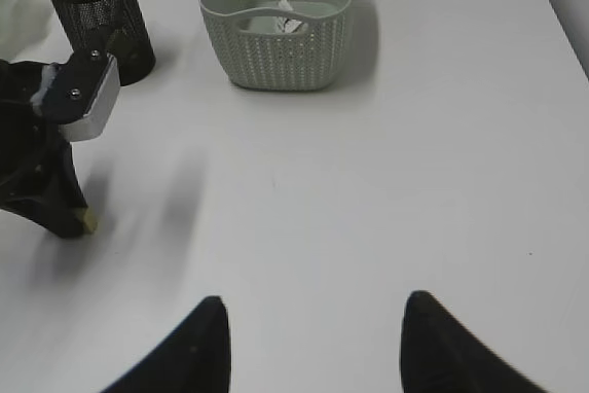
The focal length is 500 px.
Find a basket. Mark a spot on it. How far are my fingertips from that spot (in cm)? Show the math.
Where the fingertips would meet: at (318, 333), depth ≈ 12.1 cm
Basket: at (260, 57), depth ≈ 48.6 cm
Forward = object depth − fingertip depth = 48.6 − 12.1 = 36.5 cm
Right of the fingertips ≈ -5.9 cm
Down from the fingertips ≈ -19.0 cm
Total distance = √(forward² + right² + down²) = √(36.5² + (-5.9)² + (-19.0)²) = 41.6 cm
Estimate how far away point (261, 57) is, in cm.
48.6
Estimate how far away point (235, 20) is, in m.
0.470
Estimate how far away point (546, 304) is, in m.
0.368
